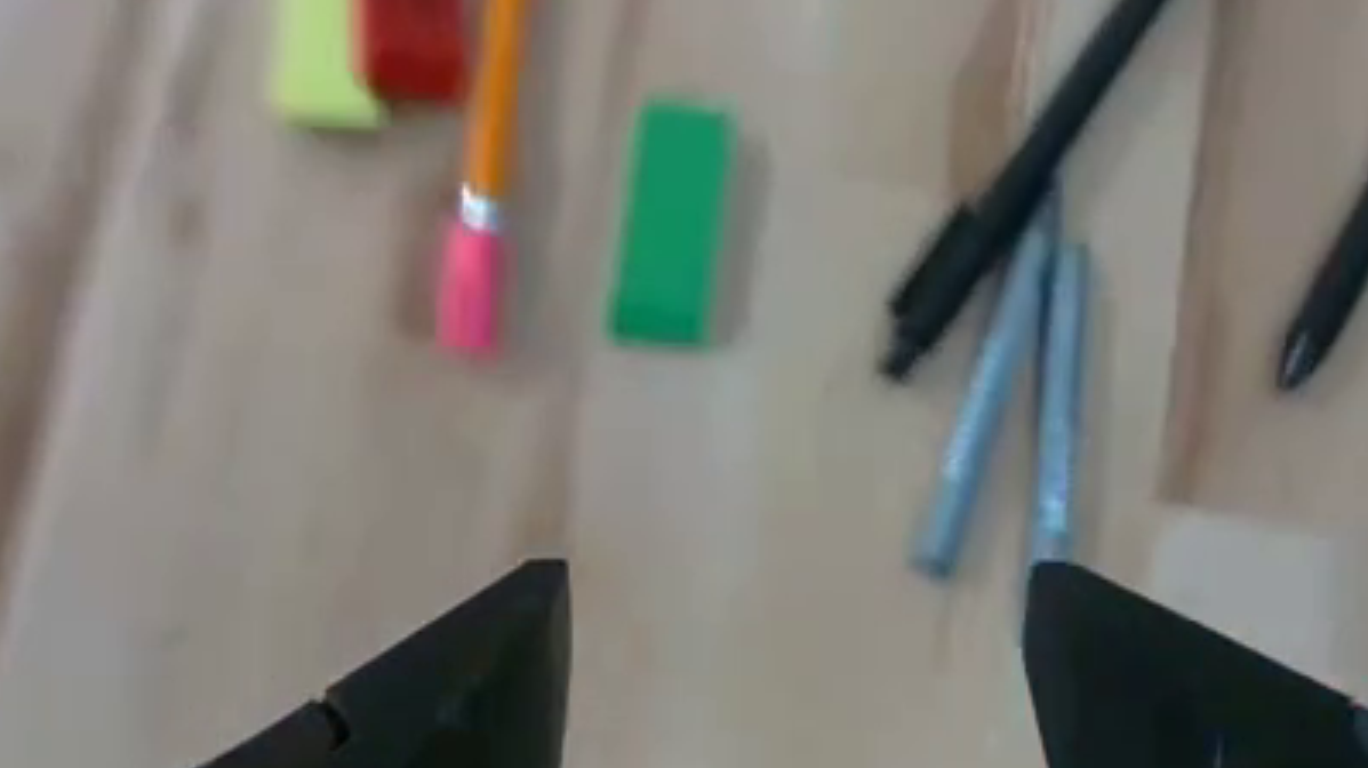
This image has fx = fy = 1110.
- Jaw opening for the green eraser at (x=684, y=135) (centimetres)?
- 1.9 cm.
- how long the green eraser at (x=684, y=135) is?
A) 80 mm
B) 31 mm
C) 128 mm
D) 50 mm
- D)
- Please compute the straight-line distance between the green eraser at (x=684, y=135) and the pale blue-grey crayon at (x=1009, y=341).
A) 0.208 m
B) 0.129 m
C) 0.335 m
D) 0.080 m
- D)
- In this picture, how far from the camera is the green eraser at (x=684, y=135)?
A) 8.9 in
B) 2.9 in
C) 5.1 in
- A)
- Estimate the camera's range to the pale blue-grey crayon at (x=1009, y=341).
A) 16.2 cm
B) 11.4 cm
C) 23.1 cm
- C)
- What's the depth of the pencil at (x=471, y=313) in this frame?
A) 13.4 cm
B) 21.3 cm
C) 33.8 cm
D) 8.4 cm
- B)
